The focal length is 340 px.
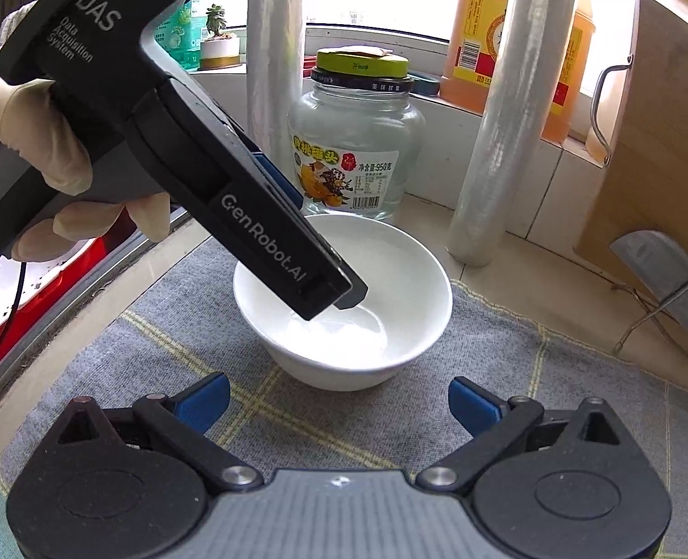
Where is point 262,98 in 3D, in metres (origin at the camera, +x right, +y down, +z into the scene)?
(-0.074, -0.168, 0.276)

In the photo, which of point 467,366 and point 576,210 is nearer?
point 467,366

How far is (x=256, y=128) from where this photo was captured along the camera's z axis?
0.30 m

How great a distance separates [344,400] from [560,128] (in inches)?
11.90

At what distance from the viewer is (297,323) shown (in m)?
0.20

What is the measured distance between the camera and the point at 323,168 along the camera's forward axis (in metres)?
0.25

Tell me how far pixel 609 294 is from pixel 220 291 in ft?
1.18

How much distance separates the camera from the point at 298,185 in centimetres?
28.6

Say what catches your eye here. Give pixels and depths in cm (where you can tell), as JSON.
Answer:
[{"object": "bowl", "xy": [398, 305], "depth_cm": 20.1}, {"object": "sink", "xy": [33, 278]}]

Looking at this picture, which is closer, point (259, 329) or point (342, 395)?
point (259, 329)

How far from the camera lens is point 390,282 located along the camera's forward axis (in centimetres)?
20.6

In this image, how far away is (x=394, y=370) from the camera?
0.474ft

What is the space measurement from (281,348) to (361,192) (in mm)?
164

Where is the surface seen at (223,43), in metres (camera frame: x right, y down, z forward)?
(-0.168, -0.338, 0.373)

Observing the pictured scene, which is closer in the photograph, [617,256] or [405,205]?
[617,256]

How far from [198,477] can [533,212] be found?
13.67 inches

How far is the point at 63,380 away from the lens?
15.3 centimetres

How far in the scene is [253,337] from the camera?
0.645 ft
